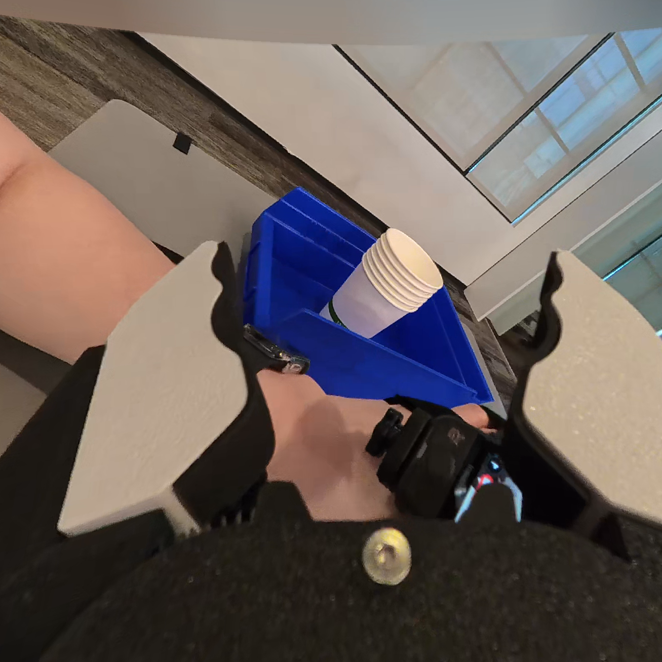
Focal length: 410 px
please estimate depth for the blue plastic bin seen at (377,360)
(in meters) Approximately 0.40 m.
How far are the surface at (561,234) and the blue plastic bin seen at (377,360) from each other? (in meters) Approximately 3.39 m.
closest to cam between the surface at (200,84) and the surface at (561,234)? The surface at (200,84).
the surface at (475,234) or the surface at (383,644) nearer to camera The surface at (383,644).
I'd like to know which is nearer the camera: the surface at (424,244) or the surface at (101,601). The surface at (101,601).
